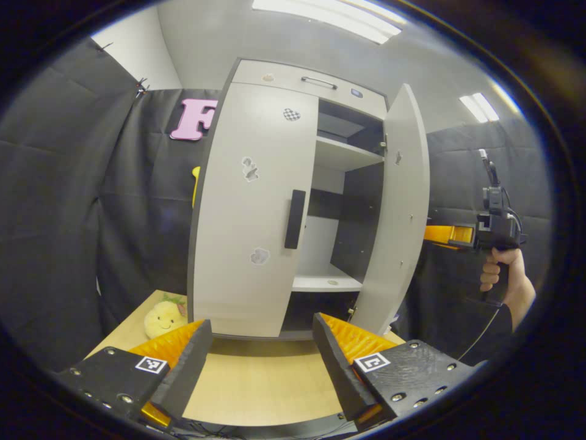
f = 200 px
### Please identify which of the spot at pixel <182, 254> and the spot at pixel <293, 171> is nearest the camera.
the spot at pixel <293, 171>

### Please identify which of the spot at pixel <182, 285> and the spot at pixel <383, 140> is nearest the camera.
the spot at pixel <383, 140>

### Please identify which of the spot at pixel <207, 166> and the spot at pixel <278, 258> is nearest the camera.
the spot at pixel <207, 166>

